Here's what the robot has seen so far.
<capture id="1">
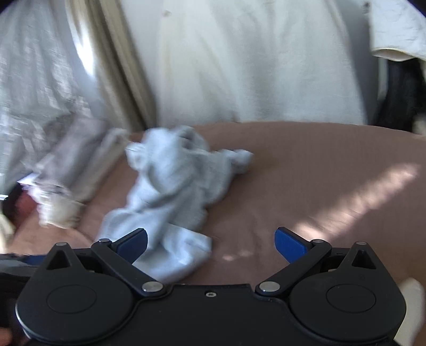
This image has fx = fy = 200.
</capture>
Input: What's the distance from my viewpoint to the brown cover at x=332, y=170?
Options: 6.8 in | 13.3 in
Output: 13.3 in
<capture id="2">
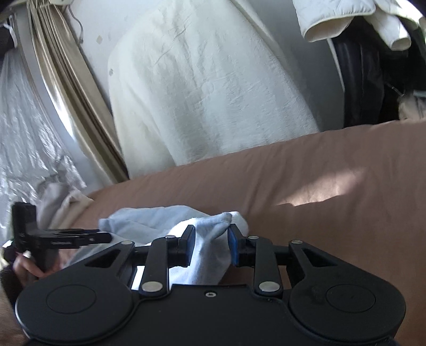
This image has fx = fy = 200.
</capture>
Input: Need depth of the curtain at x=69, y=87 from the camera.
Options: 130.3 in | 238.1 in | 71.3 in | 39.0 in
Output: 39.0 in
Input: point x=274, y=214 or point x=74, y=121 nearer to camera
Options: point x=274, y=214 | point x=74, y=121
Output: point x=274, y=214
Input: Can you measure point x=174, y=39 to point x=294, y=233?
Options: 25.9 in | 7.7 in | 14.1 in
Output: 25.9 in
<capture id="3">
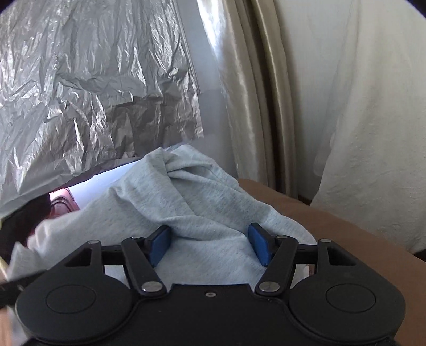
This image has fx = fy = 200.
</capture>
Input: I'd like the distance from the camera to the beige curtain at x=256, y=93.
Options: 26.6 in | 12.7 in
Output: 26.6 in
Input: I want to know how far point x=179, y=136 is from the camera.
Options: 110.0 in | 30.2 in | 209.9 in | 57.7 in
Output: 30.2 in
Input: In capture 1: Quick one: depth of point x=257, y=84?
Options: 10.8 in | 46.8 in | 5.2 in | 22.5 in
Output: 22.5 in
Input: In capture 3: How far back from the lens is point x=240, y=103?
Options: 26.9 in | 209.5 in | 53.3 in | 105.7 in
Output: 26.9 in
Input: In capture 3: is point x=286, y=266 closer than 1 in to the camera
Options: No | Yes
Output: No
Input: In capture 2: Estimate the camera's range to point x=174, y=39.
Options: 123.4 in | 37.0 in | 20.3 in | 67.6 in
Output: 20.3 in
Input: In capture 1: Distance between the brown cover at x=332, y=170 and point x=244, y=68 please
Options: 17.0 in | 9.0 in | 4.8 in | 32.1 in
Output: 17.0 in
